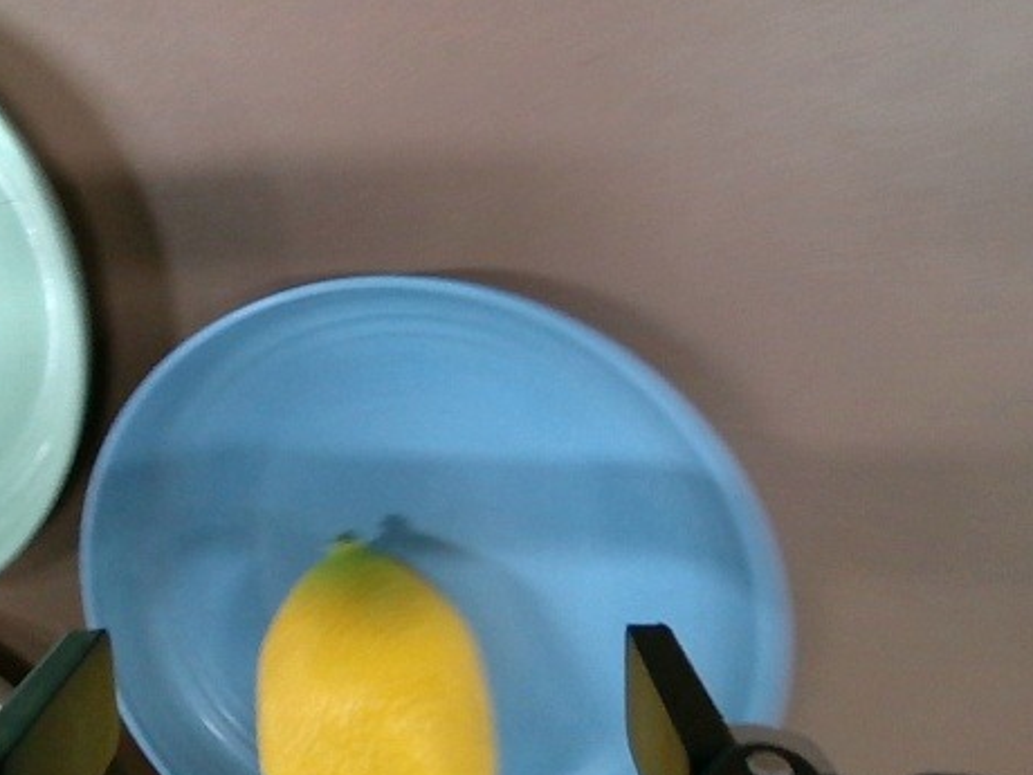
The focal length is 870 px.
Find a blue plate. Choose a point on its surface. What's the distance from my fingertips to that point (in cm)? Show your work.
Where the fingertips would meet: at (372, 639), depth ≈ 16.4 cm
Blue plate: at (441, 418), depth ≈ 24.3 cm
Ahead = object depth - fingertip depth = 24.3 - 16.4 = 7.9 cm
Right of the fingertips ≈ 1.4 cm
Down from the fingertips ≈ -3.3 cm
Total distance = sqrt(ahead^2 + right^2 + down^2) = sqrt(7.9^2 + 1.4^2 + (-3.3)^2) = 8.7 cm
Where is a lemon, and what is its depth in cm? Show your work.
Position in the image: (371, 701)
Edges: (257, 697), (488, 697)
Span in pixels = 488 - 257 = 231 px
True span ≈ 6.1 cm
Depth = focal length * true span / span in pixels = 870 * 6.1 / 231 = 23.0 cm
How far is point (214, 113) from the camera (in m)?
0.25
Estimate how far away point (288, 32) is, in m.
0.24
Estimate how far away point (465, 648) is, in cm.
23.2
